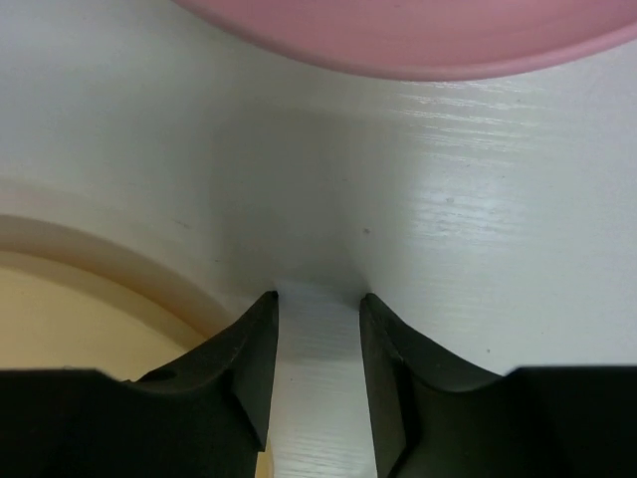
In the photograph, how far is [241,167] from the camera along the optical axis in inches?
4.75

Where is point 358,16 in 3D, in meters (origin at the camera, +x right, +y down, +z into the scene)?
(0.008, -0.056, 0.096)

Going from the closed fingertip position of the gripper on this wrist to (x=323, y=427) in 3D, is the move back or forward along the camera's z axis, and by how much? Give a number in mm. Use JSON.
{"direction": "forward", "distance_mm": 35}

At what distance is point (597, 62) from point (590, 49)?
0.02 meters

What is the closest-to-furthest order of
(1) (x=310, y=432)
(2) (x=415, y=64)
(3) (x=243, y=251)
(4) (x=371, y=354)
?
1. (2) (x=415, y=64)
2. (4) (x=371, y=354)
3. (3) (x=243, y=251)
4. (1) (x=310, y=432)

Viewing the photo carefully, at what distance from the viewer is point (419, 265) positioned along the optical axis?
136 millimetres

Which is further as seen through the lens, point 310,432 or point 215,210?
point 310,432

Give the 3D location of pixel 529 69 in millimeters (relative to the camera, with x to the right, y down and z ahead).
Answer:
(46, -39, 87)

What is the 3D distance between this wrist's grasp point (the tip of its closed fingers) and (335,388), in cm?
4.7

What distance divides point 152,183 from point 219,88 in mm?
39

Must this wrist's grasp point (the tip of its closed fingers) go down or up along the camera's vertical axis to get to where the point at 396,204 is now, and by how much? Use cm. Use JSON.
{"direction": "up", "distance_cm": 3.4}

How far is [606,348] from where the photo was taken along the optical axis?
15.0 cm

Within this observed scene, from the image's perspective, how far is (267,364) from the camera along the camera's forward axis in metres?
0.12

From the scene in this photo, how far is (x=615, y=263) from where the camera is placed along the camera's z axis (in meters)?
0.13

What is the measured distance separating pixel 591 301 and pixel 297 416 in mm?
131

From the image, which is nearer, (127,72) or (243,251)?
(127,72)

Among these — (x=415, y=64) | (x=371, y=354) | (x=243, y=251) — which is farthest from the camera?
(x=243, y=251)

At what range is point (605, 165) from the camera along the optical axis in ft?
0.38

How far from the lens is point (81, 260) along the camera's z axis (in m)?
0.14

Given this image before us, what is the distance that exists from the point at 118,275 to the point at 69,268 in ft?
0.06

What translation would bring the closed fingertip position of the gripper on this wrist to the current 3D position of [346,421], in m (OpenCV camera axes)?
(0.013, 0.061, 0.032)

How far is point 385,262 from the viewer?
136 millimetres

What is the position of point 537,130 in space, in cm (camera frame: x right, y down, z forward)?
(6.0, -3.2, 11.0)

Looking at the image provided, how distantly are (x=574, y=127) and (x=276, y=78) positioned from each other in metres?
0.09

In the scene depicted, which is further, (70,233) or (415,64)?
(70,233)

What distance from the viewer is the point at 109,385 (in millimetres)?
38

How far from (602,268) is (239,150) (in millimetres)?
127
